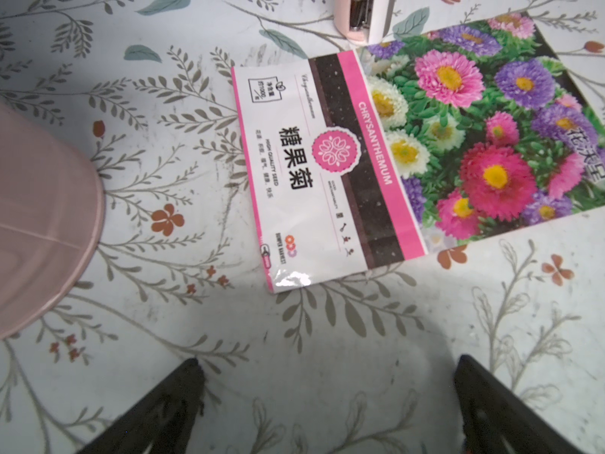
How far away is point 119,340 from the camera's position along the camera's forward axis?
0.340ft

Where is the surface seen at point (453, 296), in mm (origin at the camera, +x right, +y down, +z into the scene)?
(60, 25, 95)

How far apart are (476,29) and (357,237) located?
0.124 metres

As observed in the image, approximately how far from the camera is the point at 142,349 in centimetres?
10.2

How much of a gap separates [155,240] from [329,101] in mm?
98

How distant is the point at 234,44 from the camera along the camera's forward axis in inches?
5.40

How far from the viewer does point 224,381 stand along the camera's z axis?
9.6 centimetres

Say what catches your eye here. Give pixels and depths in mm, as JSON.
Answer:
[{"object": "stray chrysanthemum packet", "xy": [413, 145], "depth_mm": 113}]

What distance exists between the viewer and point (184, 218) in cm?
11.5

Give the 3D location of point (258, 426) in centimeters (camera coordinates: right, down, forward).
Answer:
(-1.5, 6.5, 9.0)

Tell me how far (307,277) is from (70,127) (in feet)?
0.437

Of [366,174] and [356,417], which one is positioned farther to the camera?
[366,174]

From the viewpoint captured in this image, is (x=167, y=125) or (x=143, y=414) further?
(x=167, y=125)

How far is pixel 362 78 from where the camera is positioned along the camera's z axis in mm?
124

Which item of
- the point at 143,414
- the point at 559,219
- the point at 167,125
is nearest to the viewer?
the point at 143,414

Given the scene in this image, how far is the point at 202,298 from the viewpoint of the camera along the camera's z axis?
0.105m

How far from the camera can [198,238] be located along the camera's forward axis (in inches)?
4.40

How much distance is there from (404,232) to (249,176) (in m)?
0.071
